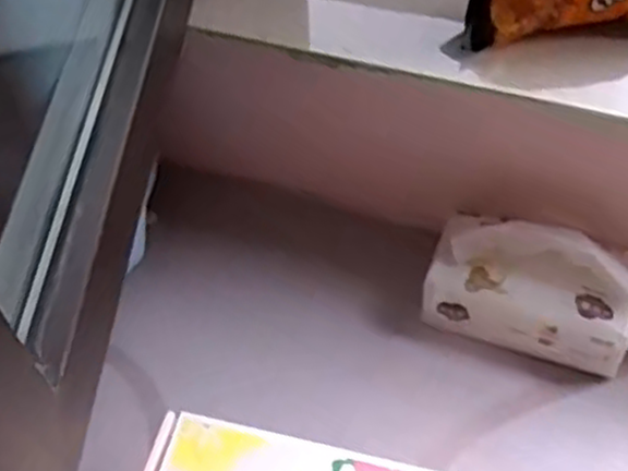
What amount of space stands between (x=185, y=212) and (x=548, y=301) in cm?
36.5

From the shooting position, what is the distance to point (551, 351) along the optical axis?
0.662m

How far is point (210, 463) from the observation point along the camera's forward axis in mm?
548

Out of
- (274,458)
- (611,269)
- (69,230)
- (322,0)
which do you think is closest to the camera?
(69,230)

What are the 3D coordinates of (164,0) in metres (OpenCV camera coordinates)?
(-0.099, -0.155, 0.553)

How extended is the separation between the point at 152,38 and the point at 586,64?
0.322m

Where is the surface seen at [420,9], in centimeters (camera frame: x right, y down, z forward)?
(9.0, -19.1, 71.1)

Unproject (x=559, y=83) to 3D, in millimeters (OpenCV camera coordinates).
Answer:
(183, -114, 635)

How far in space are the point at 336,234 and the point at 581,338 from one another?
13.45 inches

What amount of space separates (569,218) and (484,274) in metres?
0.114

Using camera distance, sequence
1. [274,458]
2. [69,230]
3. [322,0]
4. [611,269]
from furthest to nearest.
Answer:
[322,0] > [611,269] > [274,458] > [69,230]

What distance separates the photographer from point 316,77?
2.111 ft

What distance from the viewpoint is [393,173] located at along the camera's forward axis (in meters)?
0.699

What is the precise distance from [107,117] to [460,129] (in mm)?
318

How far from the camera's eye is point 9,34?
66.6 cm

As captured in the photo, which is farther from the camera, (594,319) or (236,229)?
(236,229)

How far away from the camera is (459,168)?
704 millimetres

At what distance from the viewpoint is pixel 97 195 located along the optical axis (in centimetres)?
44.9

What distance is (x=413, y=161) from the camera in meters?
0.696

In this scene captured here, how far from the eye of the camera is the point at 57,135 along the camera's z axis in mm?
475

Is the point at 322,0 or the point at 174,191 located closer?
the point at 322,0

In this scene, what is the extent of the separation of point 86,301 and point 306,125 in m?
0.293

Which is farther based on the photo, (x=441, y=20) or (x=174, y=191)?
(x=174, y=191)
